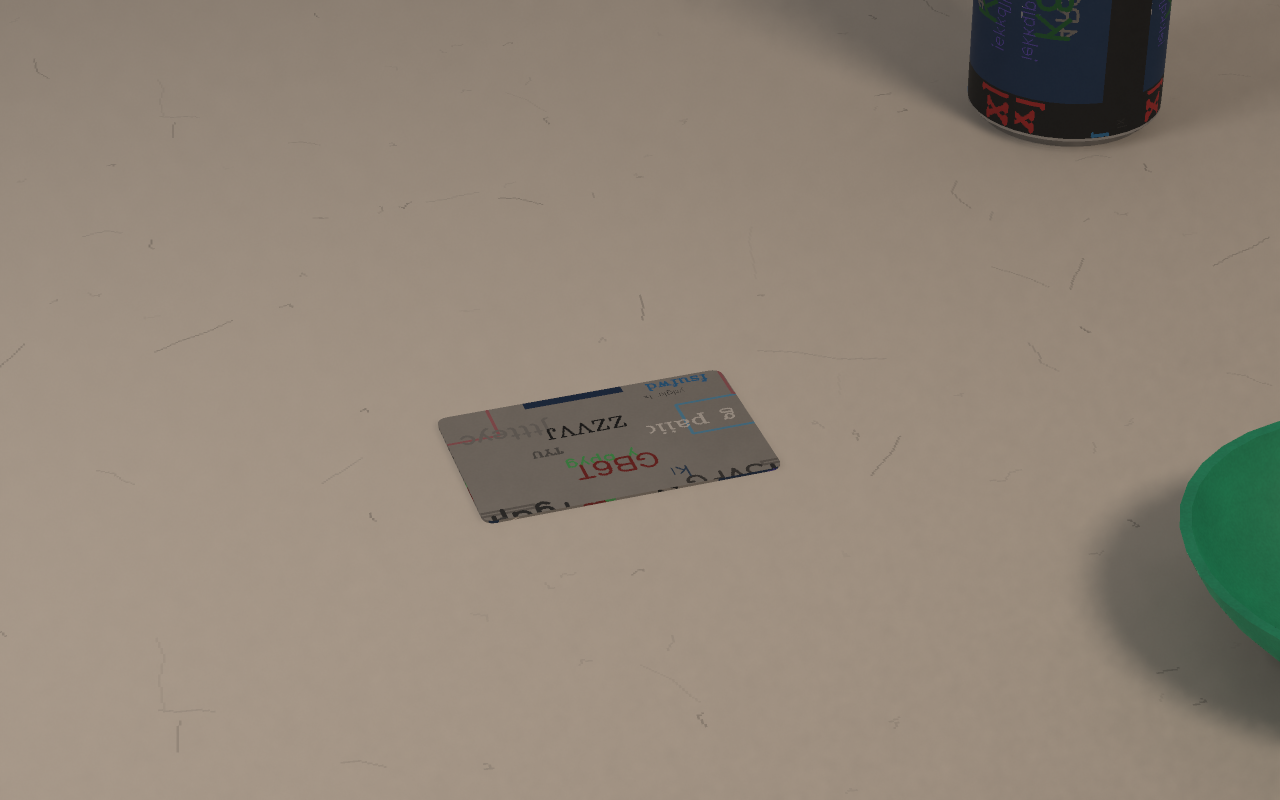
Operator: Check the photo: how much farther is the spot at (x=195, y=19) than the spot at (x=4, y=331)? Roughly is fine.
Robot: 187 mm
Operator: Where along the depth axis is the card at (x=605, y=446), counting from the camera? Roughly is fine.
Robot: 776 mm
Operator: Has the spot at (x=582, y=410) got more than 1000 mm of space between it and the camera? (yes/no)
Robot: no
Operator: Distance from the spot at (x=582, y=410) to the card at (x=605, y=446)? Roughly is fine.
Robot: 20 mm
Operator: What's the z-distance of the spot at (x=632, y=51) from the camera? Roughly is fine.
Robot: 993 mm
